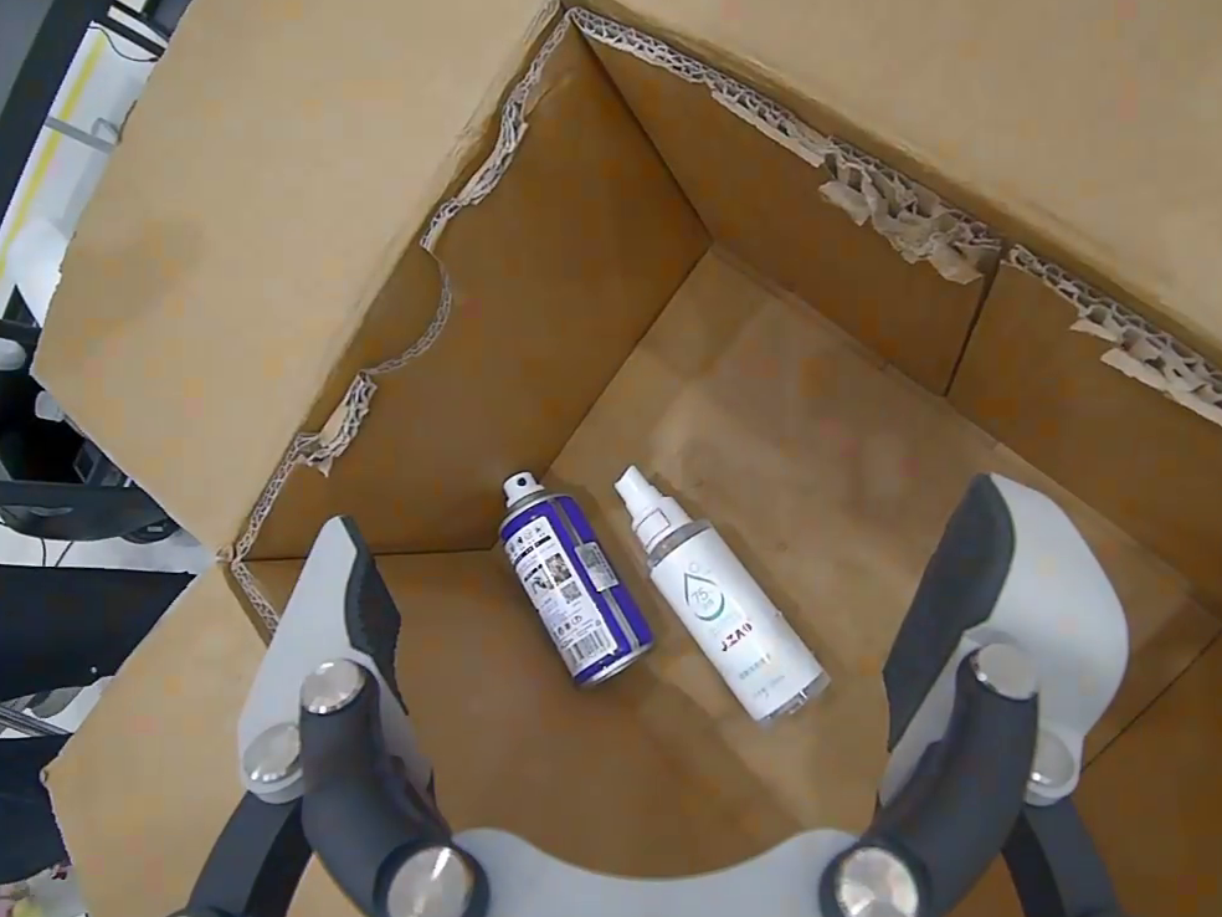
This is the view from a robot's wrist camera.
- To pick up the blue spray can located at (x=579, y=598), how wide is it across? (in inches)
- Looks like 1.6 inches.
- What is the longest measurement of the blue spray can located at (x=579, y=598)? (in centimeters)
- About 11.6 centimeters.
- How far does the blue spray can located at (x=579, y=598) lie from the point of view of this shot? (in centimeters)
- About 28.6 centimeters from the camera.
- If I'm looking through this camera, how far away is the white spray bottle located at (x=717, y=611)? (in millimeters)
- That's 264 millimeters.
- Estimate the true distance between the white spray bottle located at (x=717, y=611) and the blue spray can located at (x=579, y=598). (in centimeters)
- Somewhere around 6.7 centimeters.
